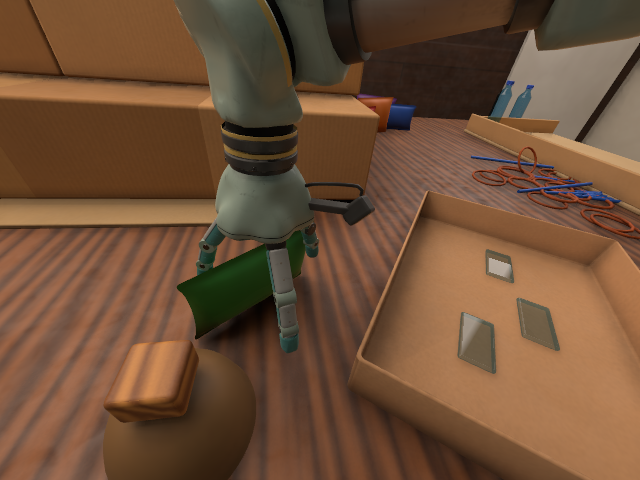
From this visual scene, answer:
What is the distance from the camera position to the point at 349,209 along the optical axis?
22.5 cm

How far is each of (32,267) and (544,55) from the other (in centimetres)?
297.9

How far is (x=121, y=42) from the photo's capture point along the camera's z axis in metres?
0.616

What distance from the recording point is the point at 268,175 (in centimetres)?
19.5

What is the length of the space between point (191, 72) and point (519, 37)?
2.339 m

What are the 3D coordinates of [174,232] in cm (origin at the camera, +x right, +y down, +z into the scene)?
(-32.1, -1.7, 55.0)

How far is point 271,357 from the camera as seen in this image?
348 mm

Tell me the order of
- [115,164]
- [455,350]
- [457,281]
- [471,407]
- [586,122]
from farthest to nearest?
[586,122], [115,164], [457,281], [455,350], [471,407]

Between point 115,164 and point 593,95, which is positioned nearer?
point 115,164

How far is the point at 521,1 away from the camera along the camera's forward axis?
0.098 m

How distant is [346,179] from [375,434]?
535mm

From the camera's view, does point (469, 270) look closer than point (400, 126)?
Yes

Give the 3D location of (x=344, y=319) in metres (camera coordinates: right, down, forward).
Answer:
(0.040, 0.129, 0.405)

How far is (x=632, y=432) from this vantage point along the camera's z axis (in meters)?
0.302

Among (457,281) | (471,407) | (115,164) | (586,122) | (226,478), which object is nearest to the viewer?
(226,478)

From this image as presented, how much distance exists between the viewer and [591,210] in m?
0.772

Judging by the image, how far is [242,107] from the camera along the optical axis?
0.517 feet

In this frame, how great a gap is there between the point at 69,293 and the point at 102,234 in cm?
16.5

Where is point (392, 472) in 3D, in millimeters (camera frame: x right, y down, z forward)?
(76, 244, 261)

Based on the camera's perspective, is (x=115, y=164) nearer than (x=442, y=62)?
Yes

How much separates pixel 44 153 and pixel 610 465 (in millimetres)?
1038

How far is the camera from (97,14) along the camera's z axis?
1.908 feet

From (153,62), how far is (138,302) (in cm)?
62.8
